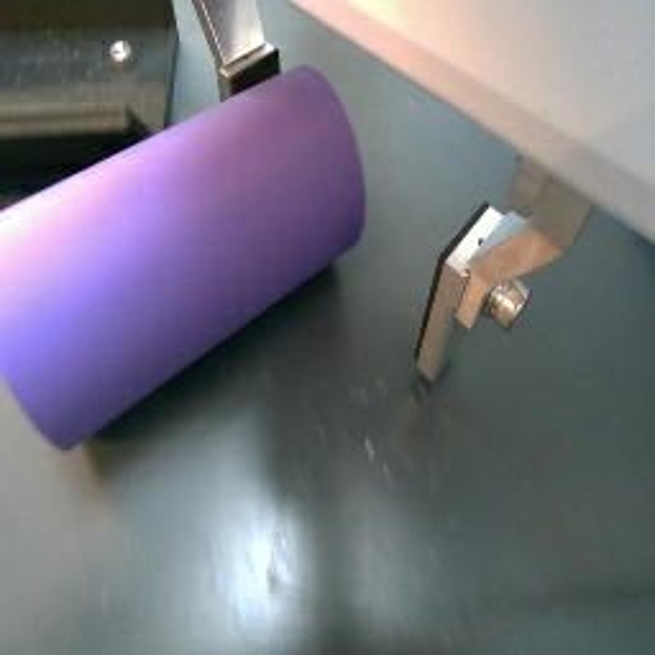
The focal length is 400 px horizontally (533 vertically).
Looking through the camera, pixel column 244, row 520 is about 11.4 cm away.
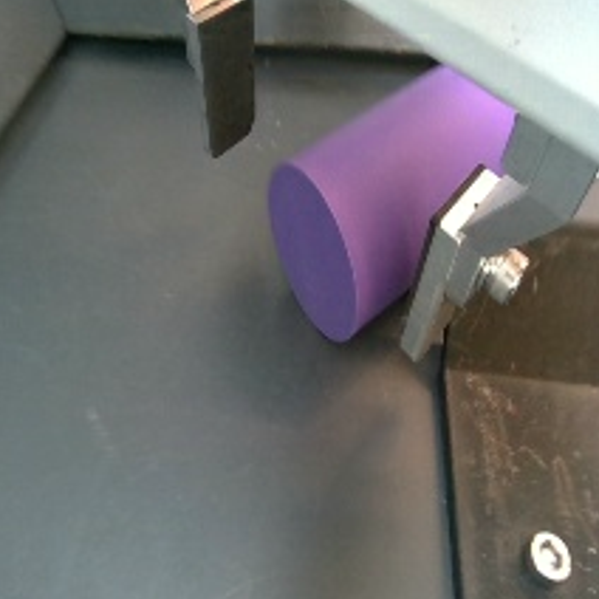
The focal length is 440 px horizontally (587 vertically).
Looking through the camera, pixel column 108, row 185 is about 20.2 cm away.
